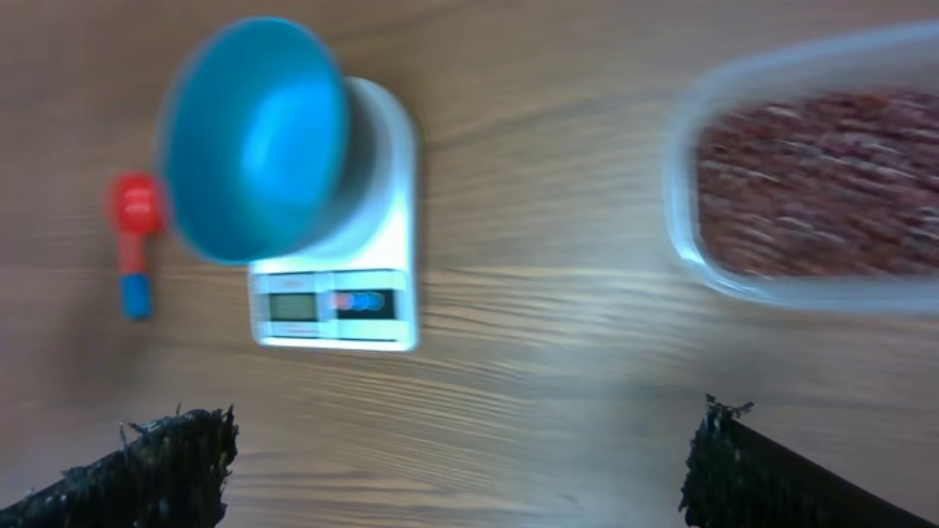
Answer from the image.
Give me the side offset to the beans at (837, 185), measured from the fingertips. right by 17.9 cm
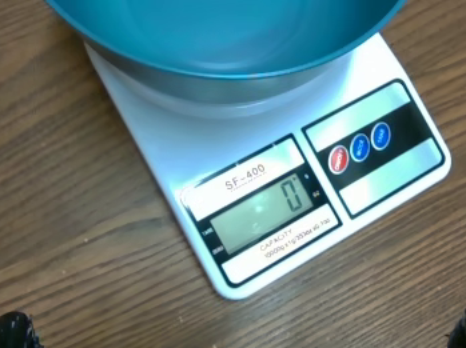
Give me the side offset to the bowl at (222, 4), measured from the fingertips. left by 1.3 cm
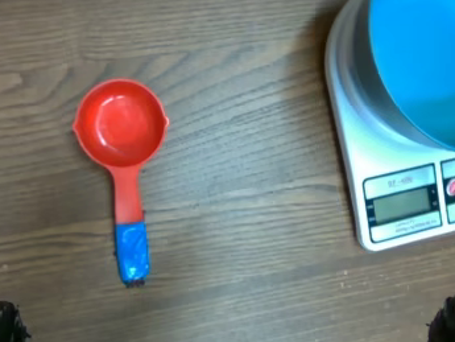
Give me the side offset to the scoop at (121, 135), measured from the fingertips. left by 8.3 cm
